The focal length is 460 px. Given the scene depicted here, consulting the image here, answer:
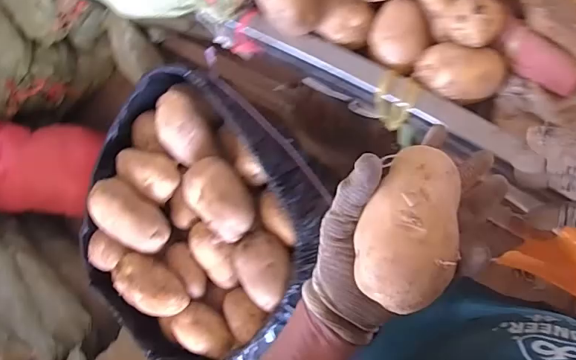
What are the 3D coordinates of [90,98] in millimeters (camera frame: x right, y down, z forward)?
(-740, -305, 1569)

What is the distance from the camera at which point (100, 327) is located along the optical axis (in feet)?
4.491

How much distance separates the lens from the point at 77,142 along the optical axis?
1.330 metres

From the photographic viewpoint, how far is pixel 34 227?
5.461 ft

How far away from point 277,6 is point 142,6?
0.166 meters

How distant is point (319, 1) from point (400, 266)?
1.015ft

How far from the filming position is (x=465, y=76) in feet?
1.317

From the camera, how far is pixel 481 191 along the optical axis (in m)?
0.317

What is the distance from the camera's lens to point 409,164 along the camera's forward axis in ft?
0.993

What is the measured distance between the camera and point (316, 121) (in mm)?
1077

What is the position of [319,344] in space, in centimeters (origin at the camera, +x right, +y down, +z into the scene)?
(2.2, 12.5, 33.2)

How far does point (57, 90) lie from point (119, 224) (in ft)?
3.696

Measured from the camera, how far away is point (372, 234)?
0.286 meters

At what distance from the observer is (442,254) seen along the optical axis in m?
0.273

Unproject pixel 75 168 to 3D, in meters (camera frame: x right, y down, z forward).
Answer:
(-0.641, -0.041, 1.265)
